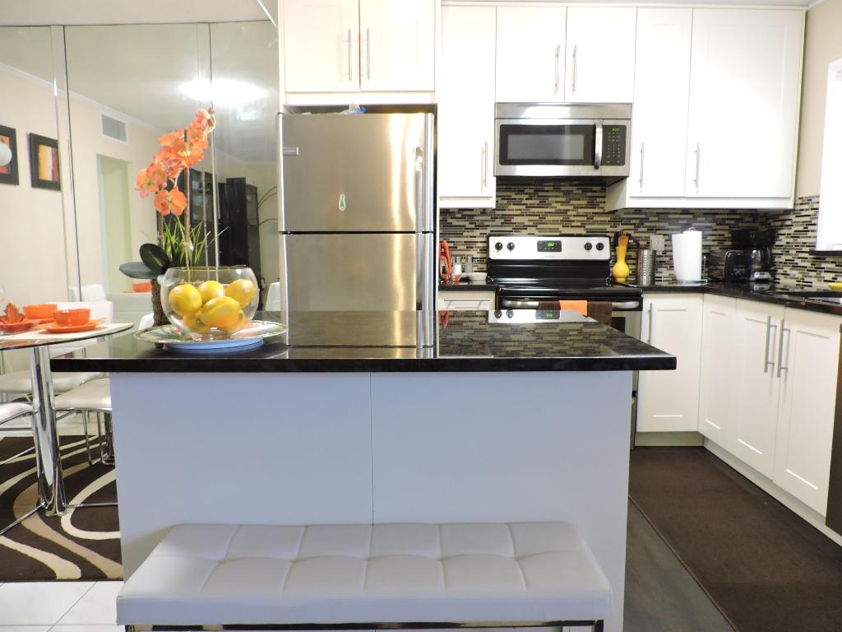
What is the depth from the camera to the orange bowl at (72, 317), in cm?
252.2
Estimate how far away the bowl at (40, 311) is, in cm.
275.6
